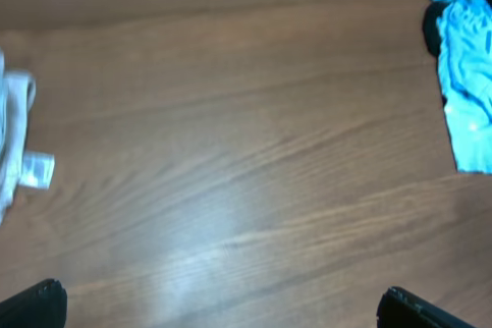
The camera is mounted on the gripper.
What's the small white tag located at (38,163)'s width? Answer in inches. Probably around 1.4 in.
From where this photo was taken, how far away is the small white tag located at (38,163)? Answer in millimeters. Roughly 414 mm.
